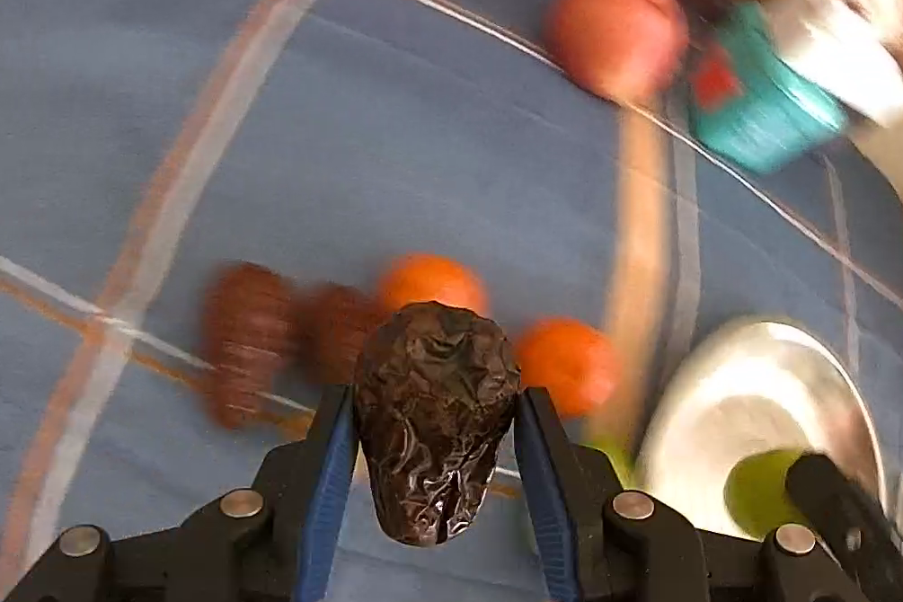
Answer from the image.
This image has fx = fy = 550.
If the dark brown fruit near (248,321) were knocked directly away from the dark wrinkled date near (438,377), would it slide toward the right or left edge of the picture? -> left
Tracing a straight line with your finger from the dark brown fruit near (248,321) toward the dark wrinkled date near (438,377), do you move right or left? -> right
